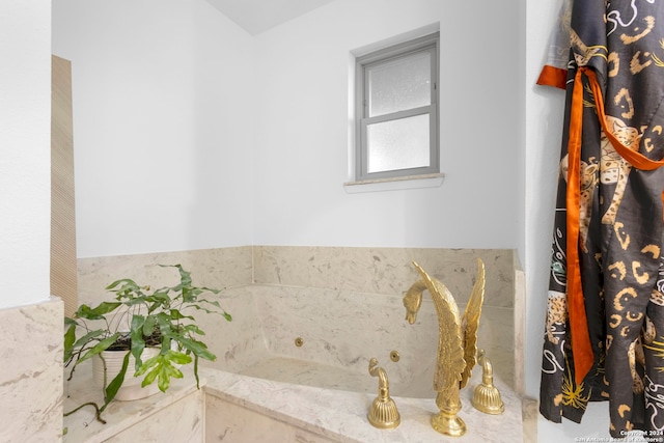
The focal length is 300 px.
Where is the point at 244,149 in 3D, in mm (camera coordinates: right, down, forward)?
(-619, -505, 2109)

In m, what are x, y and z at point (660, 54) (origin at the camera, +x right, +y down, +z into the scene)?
(0.71, -0.36, 0.65)

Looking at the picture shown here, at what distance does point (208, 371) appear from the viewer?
91cm

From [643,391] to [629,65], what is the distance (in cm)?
73

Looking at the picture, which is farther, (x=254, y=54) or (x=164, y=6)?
(x=254, y=54)

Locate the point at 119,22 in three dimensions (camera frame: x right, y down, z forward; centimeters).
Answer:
(-103, -97, 145)

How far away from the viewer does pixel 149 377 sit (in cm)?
65

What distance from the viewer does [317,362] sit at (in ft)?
5.68

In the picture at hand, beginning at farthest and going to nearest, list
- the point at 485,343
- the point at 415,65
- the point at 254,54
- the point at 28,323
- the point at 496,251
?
the point at 254,54 → the point at 415,65 → the point at 496,251 → the point at 485,343 → the point at 28,323

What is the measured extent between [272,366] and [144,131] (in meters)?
1.47

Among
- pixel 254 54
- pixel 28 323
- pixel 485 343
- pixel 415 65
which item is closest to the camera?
pixel 28 323

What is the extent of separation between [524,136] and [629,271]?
1.38ft

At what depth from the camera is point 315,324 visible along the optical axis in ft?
5.82

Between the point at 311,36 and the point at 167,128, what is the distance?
1.09 m

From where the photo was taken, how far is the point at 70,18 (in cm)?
129

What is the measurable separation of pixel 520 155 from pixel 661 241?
616mm

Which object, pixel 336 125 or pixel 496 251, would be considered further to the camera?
pixel 336 125

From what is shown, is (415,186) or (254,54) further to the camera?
(254,54)

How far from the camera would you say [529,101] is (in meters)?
0.83

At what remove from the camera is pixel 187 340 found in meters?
0.72

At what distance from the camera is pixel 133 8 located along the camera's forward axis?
151 centimetres

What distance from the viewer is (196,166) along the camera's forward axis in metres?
1.80

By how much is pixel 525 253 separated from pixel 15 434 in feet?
3.80
